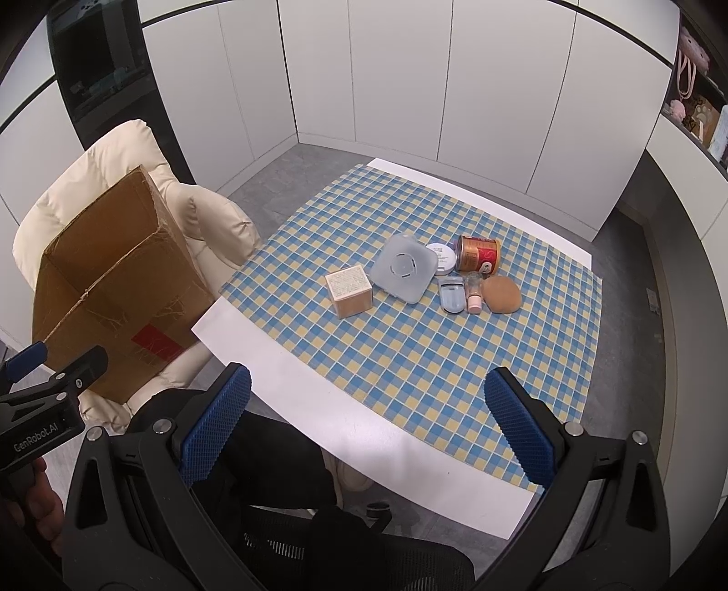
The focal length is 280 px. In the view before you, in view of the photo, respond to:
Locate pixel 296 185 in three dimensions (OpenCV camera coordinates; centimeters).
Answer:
(-34.5, -49.9, 130.3)

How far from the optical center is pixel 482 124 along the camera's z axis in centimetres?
98.0

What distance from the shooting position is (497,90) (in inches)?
32.36

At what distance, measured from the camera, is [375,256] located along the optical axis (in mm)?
440

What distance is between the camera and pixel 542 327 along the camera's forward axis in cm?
35.9

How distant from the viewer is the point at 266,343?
0.360 metres

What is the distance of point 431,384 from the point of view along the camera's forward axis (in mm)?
325

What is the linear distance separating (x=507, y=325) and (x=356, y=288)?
0.223m

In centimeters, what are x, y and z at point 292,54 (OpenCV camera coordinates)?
(-38.6, -122.1, 106.5)

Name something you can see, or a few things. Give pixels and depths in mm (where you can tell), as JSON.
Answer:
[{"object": "red-and-gold tin can", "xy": [478, 253], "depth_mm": 380}, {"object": "blue-and-yellow checked tablecloth", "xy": [410, 364], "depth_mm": 341}, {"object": "white round compact", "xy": [442, 257]}, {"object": "white table", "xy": [282, 378], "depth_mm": 333}, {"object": "brown oval sponge", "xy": [502, 296], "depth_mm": 375}, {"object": "small square cardboard carton", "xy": [348, 291], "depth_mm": 345}]

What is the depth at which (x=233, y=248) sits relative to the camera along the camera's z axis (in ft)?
1.512

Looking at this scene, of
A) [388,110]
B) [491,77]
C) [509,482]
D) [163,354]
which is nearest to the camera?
[509,482]

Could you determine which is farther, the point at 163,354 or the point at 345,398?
the point at 163,354

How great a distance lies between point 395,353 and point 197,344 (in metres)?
0.339

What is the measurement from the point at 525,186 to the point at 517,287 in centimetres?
98.3

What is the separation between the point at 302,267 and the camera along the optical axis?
0.432 meters

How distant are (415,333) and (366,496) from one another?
21.32 inches

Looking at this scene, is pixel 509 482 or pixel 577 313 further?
pixel 577 313
